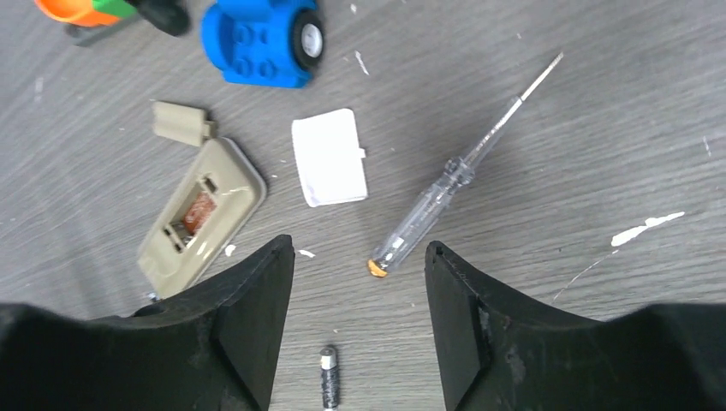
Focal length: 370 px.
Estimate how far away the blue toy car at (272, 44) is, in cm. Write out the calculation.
Real size: about 6.3 cm
Endpoints: (202, 44), (322, 44)
Apparent size = 322 - 202 = 120 px
Distance = focal length * real size / apparent size = 370 * 6.3 / 120 = 19.4 cm
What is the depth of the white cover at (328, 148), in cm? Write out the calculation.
Real size: about 4.9 cm
Endpoints: (322, 114), (339, 203)
Apparent size = sqrt((339 - 322)^2 + (203 - 114)^2) = 91 px
Distance = focal length * real size / apparent size = 370 * 4.9 / 91 = 19.9 cm
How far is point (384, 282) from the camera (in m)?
0.207
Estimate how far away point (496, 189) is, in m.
0.172
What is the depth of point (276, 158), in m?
0.223
